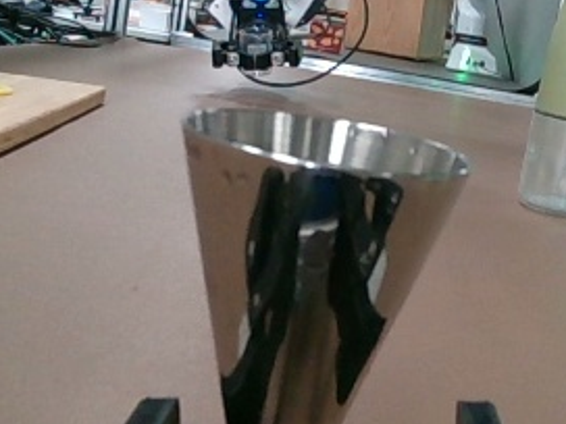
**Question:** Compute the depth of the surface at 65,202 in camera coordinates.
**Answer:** 49.6 cm

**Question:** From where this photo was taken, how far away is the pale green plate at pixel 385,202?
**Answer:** No pale green plate in view

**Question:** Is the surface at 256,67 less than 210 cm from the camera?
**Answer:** Yes

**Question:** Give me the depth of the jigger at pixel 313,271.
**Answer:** 11.2 cm

